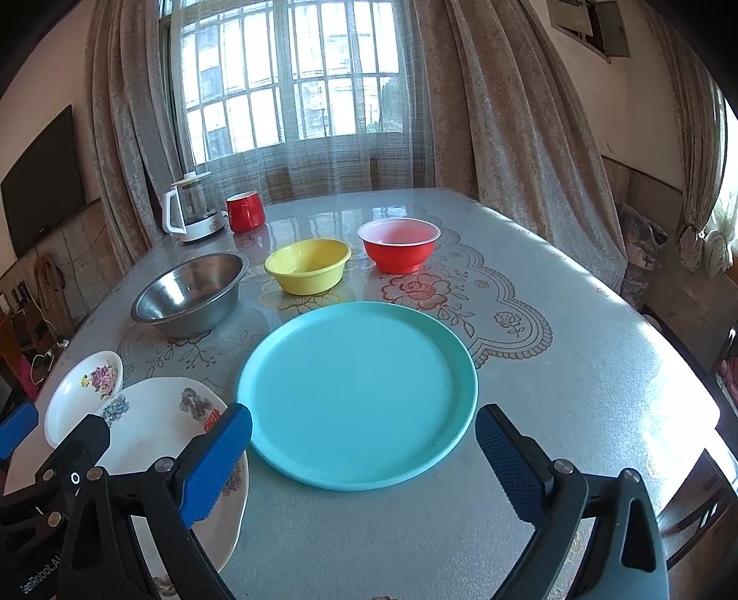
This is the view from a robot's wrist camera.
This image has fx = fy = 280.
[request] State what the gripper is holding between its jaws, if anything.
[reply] The gripper isn't holding anything between its jaws.
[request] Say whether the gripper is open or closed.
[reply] The gripper is open, with its two jaws spread wide apart.
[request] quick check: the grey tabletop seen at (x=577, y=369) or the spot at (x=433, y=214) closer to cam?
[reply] The grey tabletop seen at (x=577, y=369).
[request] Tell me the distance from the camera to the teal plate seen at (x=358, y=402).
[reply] 8.8 in.
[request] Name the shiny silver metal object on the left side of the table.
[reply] It is a metal bowl.
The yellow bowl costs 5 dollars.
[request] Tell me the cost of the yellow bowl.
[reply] The yellow bowl costs 5 dollars.
